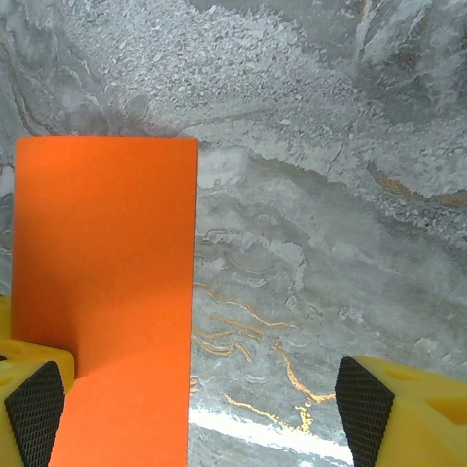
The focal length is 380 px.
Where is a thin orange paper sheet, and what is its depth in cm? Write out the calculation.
Location: (106, 204)
Edges: (12, 300), (190, 304)
Size in pixels = sqrt((190 - 12)^2 + (304 - 300)^2) = 178 px
Physical size ≈ 7.8 cm
Distance from the camera = focal length * physical size / size in pixels = 380 * 7.8 / 178 = 16.7 cm
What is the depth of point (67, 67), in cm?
19.3
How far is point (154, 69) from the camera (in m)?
0.17
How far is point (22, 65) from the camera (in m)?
0.21
